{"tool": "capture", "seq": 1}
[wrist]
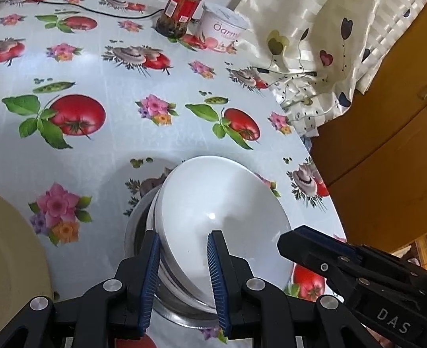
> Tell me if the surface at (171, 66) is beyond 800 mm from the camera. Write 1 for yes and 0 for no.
0
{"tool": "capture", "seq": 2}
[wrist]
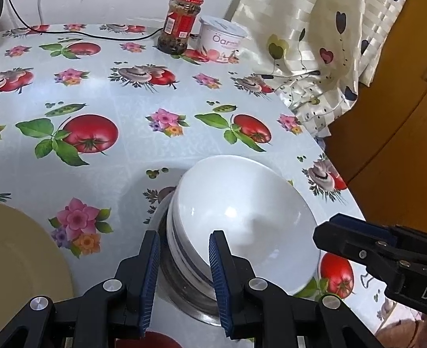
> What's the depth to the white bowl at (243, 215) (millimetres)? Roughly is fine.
188 mm
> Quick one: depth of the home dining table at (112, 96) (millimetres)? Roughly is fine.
315 mm
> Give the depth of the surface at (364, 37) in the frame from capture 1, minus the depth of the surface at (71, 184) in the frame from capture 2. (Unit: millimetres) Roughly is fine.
233 mm
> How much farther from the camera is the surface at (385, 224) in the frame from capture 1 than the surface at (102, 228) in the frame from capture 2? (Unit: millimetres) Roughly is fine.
629 mm
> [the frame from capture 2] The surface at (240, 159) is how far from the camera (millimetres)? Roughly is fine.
189 mm
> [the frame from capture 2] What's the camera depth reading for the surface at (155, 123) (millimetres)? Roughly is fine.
309 mm
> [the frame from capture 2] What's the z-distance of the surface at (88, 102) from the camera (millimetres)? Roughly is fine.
290 mm
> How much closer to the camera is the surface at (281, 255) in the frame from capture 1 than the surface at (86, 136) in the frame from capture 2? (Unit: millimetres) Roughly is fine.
95 mm
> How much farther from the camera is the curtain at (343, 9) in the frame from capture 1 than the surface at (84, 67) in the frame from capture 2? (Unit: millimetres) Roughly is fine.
150 mm
